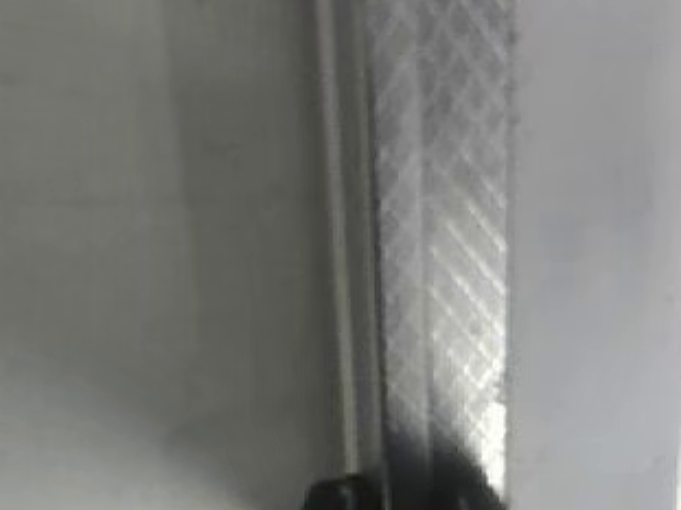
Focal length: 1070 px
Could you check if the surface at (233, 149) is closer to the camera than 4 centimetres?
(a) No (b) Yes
a

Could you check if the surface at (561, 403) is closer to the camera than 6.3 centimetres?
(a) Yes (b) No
b

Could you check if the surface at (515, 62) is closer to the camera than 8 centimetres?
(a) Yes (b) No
b

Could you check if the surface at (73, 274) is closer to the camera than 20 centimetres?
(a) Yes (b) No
a

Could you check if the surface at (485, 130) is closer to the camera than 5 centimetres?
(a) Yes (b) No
b

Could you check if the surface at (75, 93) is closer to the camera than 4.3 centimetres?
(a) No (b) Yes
a

